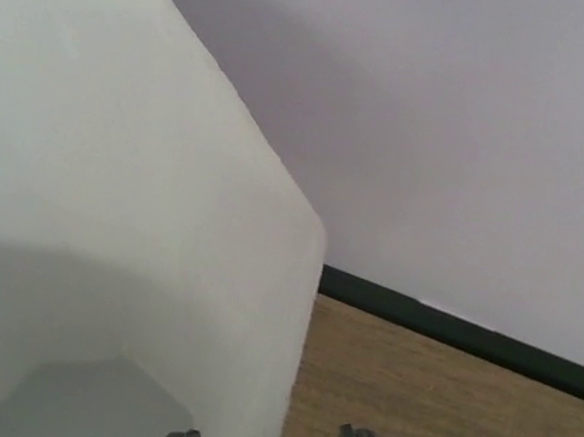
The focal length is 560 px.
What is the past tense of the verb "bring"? Brought
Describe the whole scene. A pale, smooth container with an open inside fills the left side of the view. To its right are a plain light wall-like surface, a dark strip along its bottom edge, and a brown wood-like surface. Small dark tips show at the bottom edge of the photo.
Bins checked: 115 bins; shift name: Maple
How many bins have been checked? 115 bins
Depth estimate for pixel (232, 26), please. about 30 centimeters
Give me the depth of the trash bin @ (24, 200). about 23 centimeters
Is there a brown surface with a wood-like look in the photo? Yes, a brown wood-like surface is visible.
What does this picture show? It shows a close view into a pale container beside a light upright surface with a dark strip along its base.
